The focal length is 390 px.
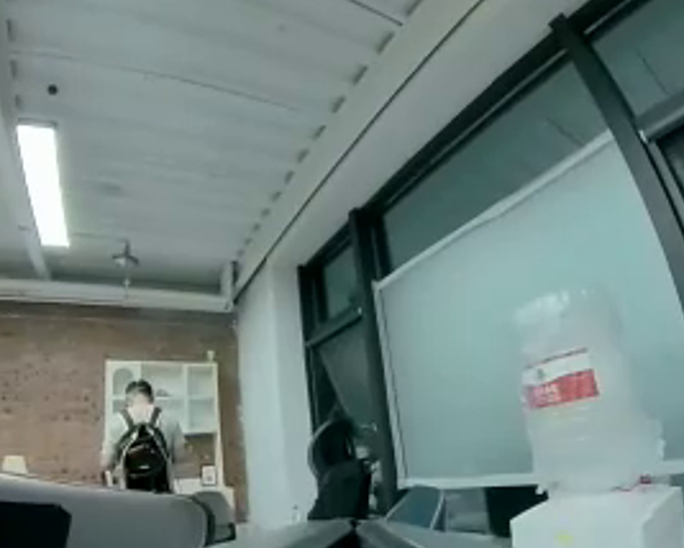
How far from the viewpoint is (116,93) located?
191.6 centimetres

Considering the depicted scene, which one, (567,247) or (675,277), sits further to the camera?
(567,247)

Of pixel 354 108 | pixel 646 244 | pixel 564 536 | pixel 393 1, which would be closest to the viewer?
pixel 564 536

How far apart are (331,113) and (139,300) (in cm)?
248.9

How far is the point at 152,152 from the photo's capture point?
2375mm

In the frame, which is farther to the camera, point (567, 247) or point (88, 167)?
point (88, 167)

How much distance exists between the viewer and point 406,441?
209.4cm

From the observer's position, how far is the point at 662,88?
113.9cm

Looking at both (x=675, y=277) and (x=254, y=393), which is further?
(x=254, y=393)

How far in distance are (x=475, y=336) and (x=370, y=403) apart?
3.188 feet

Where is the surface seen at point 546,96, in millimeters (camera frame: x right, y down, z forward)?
(924, -849, 1617)

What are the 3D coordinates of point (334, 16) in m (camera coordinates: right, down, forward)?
(-0.046, -1.241, 1.740)

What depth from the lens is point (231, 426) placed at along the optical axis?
3.57 metres

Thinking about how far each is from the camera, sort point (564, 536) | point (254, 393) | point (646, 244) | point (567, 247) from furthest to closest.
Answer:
point (254, 393) → point (567, 247) → point (646, 244) → point (564, 536)

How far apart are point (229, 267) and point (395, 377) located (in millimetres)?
2375

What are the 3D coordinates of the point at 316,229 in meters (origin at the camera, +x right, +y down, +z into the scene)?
(-0.200, -0.352, 3.038)

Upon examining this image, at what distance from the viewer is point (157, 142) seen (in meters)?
2.30

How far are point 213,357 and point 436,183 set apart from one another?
9.264ft

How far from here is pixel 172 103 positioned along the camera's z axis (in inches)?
81.43

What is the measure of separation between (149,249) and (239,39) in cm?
224.4

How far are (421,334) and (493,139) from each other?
110.8 cm

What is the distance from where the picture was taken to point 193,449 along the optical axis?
3.26m

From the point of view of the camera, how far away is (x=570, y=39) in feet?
4.50
